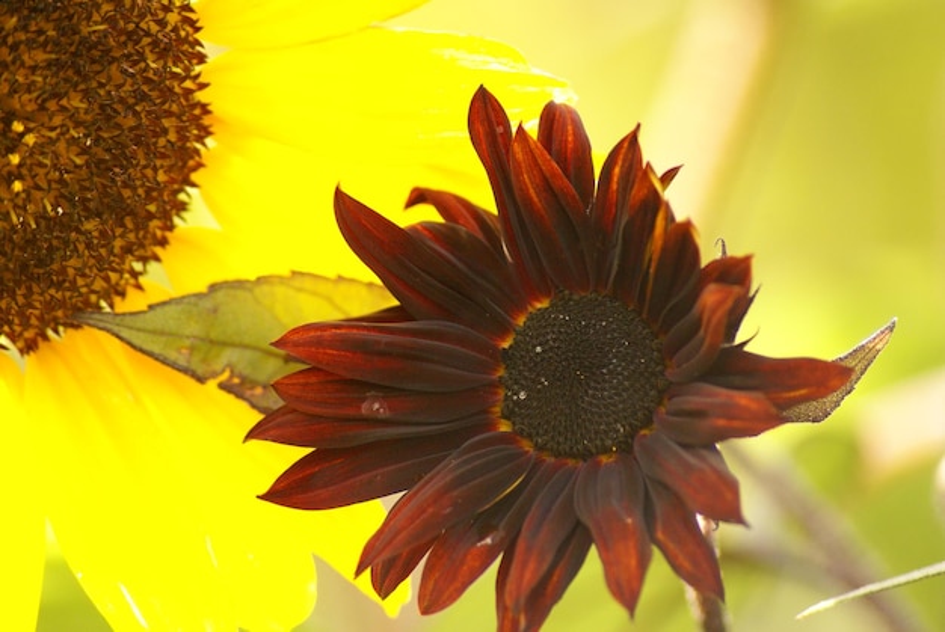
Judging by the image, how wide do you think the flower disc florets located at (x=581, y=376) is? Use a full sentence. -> To fit around the flower disc florets located at (x=581, y=376), the fingers should spread 0.030m.
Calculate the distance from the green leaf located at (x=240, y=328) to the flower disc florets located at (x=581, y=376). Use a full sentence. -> The direct distance between the green leaf located at (x=240, y=328) and the flower disc florets located at (x=581, y=376) works out to 0.066m.
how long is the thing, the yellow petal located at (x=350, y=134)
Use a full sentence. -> Measured end to end, the yellow petal located at (x=350, y=134) is approximately 0.078m.
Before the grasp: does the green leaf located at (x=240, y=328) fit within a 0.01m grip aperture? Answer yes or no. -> No
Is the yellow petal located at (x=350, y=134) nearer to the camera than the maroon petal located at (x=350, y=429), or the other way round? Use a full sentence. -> Out of the maroon petal located at (x=350, y=429) and the yellow petal located at (x=350, y=134), closest to the camera is the maroon petal.
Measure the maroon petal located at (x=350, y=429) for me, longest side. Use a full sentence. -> A ruler laid along the maroon petal located at (x=350, y=429) would read about 0.044m.
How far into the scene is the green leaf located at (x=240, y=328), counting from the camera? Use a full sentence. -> The depth of the green leaf located at (x=240, y=328) is 0.410m.
